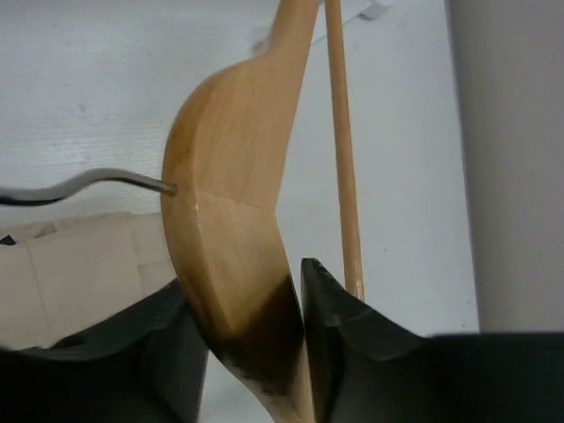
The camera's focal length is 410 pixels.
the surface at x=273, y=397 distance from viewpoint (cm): 11.7
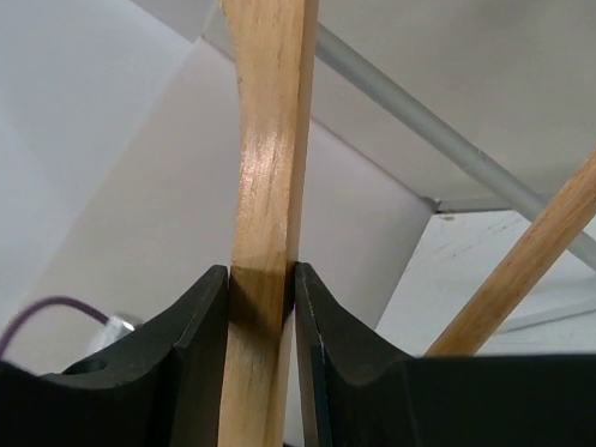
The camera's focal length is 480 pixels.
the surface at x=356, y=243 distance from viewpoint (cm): 93.8
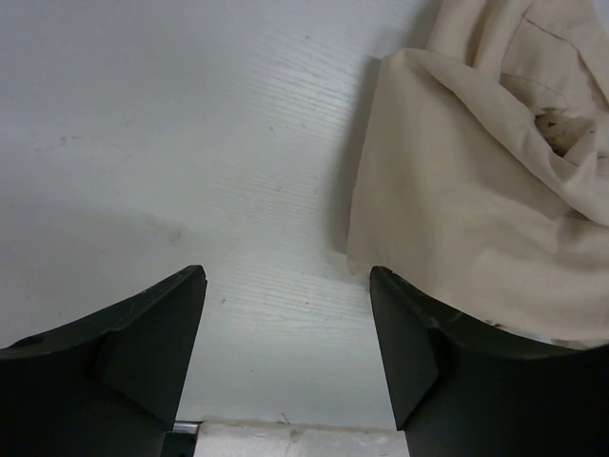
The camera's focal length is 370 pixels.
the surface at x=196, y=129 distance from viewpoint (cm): 25.7
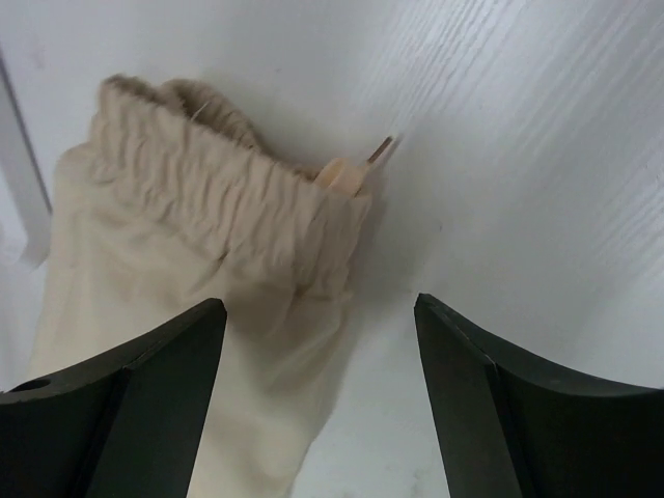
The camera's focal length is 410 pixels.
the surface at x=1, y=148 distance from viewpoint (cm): 25.3
